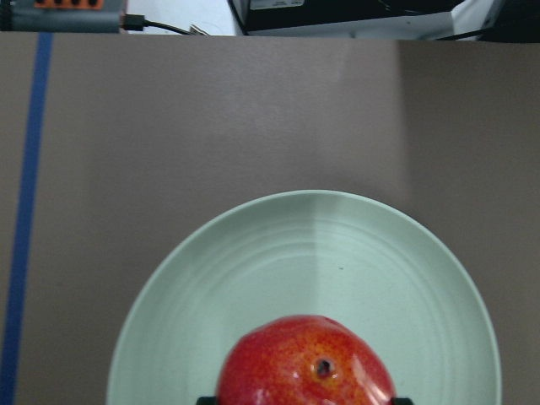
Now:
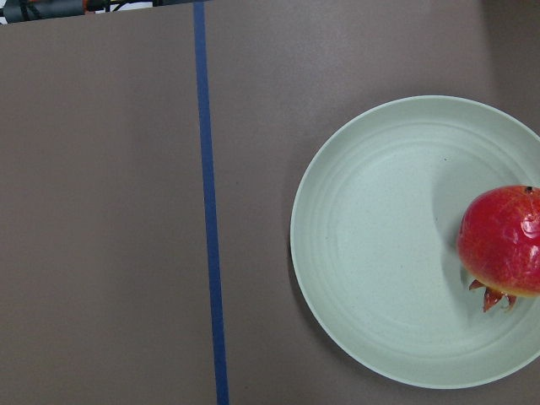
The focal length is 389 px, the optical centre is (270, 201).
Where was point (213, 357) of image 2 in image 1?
out of view
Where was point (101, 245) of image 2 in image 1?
out of view
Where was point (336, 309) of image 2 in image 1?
out of view
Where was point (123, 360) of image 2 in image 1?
out of view
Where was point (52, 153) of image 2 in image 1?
out of view
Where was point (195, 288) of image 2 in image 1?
out of view
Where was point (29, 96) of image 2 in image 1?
out of view
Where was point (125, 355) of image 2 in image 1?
out of view
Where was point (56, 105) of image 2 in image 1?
out of view
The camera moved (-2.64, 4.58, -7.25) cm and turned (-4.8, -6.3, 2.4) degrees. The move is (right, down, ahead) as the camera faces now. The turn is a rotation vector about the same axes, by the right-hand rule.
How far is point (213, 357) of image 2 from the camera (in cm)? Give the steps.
In image 1: out of view, so can't triangulate
Depth by eye: about 33.5 cm
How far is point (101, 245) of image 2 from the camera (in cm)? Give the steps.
In image 1: out of view, so can't triangulate
Depth by eye: about 34.6 cm
